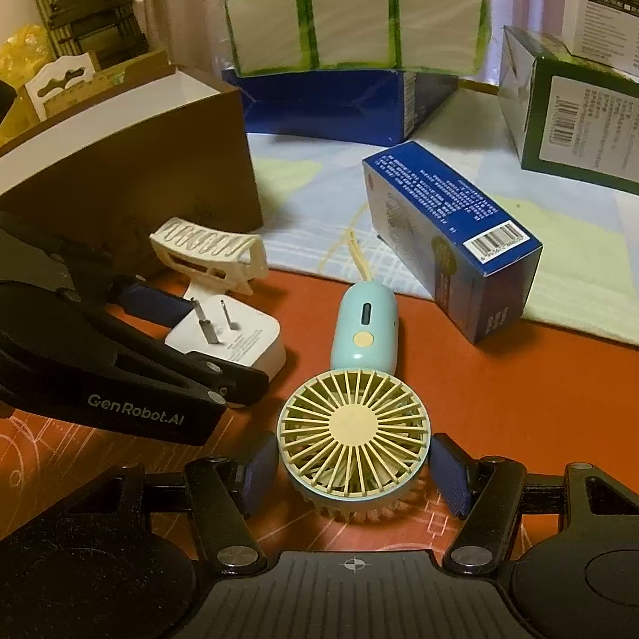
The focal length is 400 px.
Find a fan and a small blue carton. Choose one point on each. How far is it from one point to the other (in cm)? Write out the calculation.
Fan: pixel (353, 432), depth ≈ 14.0 cm
Small blue carton: pixel (475, 259), depth ≈ 17.6 cm
Gap in the image plane ≈ 9.0 cm
Depth gap = 17.6 - 14.0 = 3.6 cm
Distance = sqrt(gap in the image plane^2 + depth gap^2) = sqrt(9.0^2 + 3.6^2) = 9.7 cm
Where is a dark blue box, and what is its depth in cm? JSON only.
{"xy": [371, 107], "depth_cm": 35.1}
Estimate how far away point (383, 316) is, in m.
0.177
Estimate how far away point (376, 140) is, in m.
0.381
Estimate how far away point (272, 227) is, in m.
0.300
